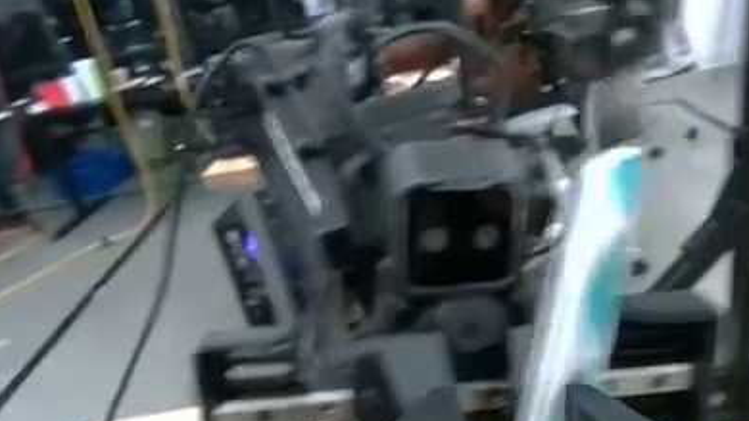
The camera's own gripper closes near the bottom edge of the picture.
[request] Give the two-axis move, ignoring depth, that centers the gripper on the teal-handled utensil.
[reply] 0.8 cm right, 1.7 cm up.
